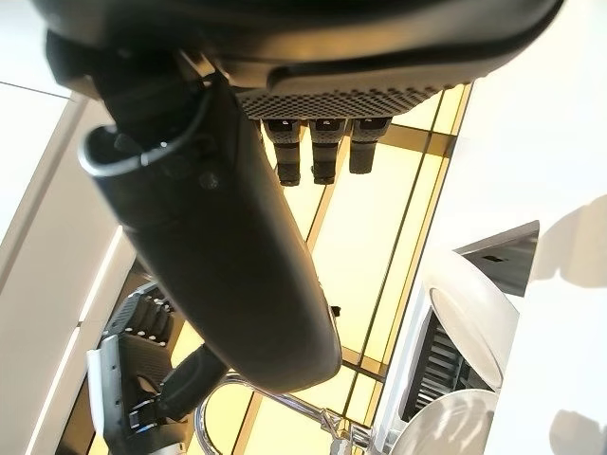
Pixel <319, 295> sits 8.5 cm from the camera.
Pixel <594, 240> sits 17.8 cm from the camera.
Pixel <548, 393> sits 17.2 cm from the camera.
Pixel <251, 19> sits 4.5 cm from the camera.
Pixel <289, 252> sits 6.9 cm from the camera.
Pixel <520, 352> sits 21.5 cm from the camera.
